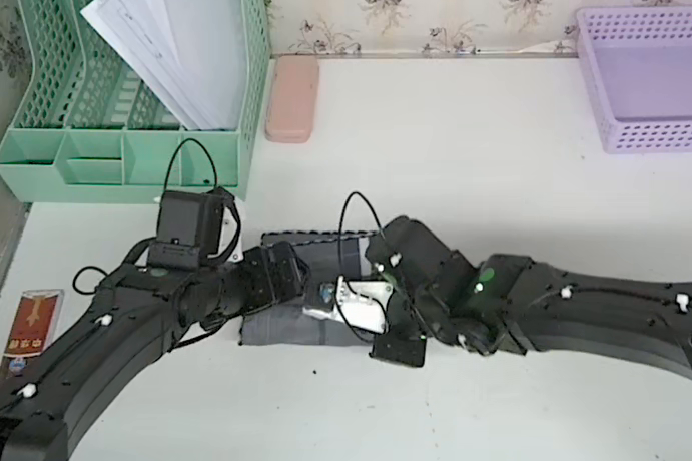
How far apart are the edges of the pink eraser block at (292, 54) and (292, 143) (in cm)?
17.9
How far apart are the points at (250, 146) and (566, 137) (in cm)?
48.1
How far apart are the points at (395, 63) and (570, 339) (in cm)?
72.1
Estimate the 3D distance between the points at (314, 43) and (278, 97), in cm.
14.0
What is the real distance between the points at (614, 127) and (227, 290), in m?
0.596
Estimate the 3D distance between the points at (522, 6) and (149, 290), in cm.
79.3
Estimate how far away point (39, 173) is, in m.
1.001
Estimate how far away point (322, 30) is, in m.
1.231
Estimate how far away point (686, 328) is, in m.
0.502
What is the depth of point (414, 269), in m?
0.675
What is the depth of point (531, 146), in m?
1.114
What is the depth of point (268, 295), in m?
0.786
